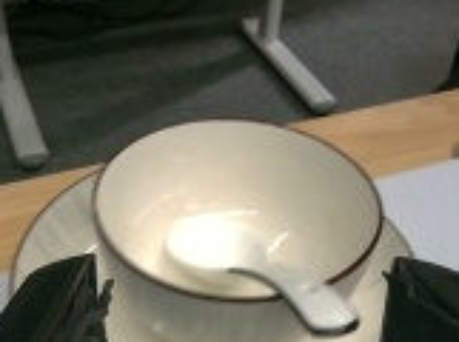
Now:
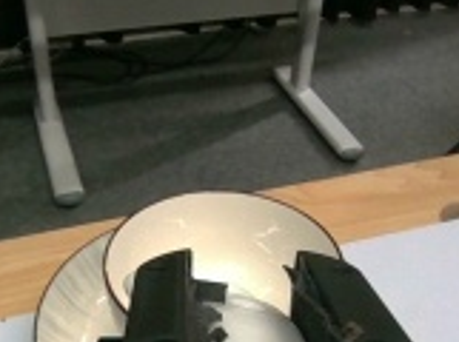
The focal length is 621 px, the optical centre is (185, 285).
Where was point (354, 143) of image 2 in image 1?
[327, 96]
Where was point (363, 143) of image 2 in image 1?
[336, 96]
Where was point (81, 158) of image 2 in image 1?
[43, 118]
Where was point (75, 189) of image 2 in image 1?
[38, 151]
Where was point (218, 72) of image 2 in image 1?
[182, 26]
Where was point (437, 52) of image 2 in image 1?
[406, 2]
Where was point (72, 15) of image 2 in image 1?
out of view
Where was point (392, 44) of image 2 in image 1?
out of view
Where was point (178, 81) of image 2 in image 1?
[141, 35]
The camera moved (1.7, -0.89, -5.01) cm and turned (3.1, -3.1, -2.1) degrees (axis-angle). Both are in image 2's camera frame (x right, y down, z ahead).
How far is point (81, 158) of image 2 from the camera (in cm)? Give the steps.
Match in image 1: (43, 118)
Lens distortion: small
With the camera's turn undone = (43, 118) rotated by (-3.1, 3.1, 2.1) degrees = (85, 151)
Shift in y = 151 - 158 = -7 px, too small to triangulate
Depth ≈ 160.9 cm
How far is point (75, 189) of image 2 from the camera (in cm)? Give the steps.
Match in image 1: (38, 151)
Lens distortion: small
With the camera's turn undone = (38, 151) rotated by (-3.1, 3.1, 2.1) degrees = (79, 183)
Shift in y = 183 - 189 = -6 px, too small to triangulate
Depth ≈ 145.8 cm
